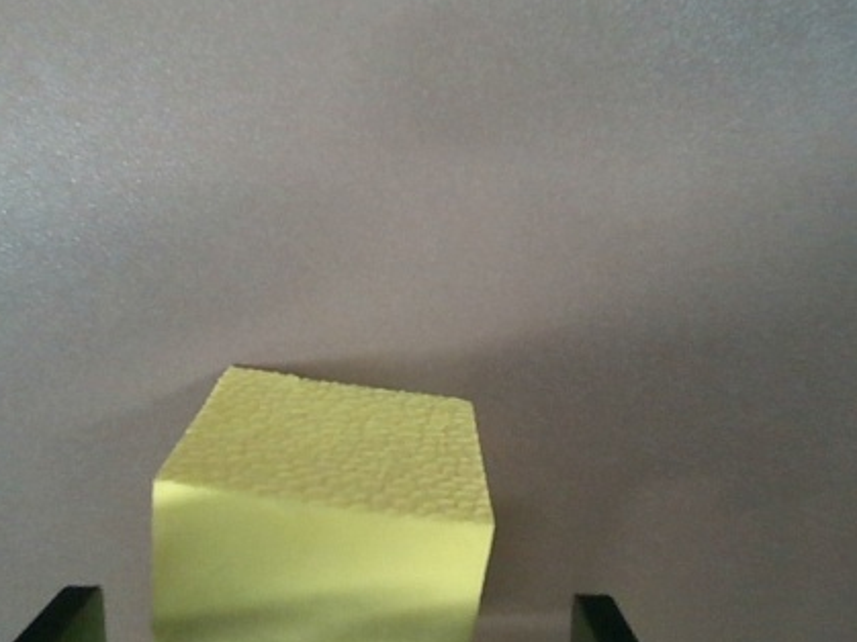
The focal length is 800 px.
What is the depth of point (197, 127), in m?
0.179
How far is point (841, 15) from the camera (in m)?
0.168
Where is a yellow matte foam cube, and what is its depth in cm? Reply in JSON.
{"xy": [322, 526], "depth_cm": 13.8}
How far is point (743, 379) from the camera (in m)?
0.191
